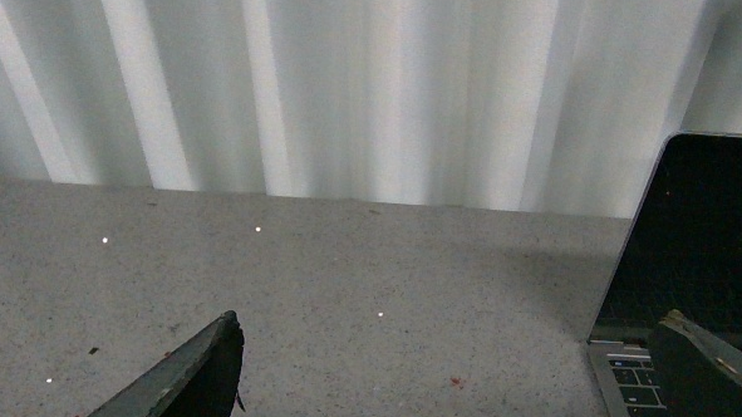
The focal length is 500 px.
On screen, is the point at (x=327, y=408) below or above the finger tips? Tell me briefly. In the shot, the point at (x=327, y=408) is below the finger tips.
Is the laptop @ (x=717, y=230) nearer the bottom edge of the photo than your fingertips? No.
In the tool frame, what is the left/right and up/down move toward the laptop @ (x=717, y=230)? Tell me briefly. It's 22.6 cm to the right and 11.9 cm down.
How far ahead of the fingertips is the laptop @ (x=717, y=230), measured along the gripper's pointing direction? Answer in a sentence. Only counting the approach direction, the laptop @ (x=717, y=230) is forward of the fingertip plane by 24.0 cm.
